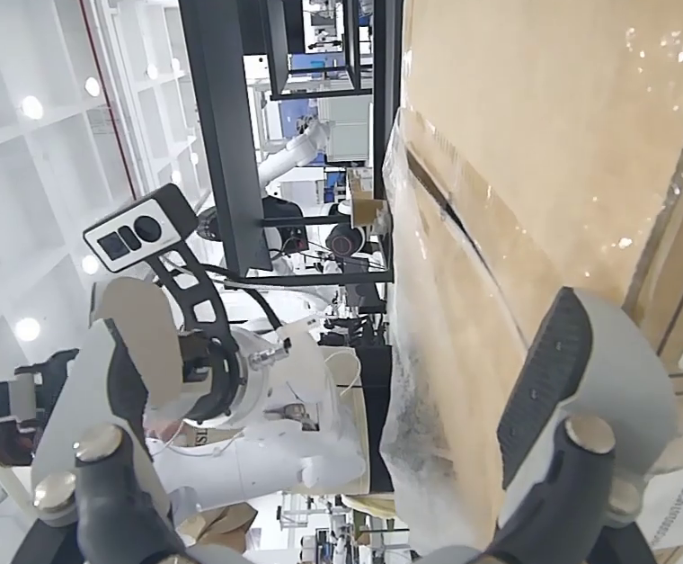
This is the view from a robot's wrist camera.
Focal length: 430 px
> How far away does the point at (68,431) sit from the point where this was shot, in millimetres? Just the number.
84
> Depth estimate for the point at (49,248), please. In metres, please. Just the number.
4.819
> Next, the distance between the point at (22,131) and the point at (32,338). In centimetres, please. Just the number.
211.6
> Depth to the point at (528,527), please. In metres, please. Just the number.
0.061
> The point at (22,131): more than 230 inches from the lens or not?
No
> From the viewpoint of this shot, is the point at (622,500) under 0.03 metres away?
No
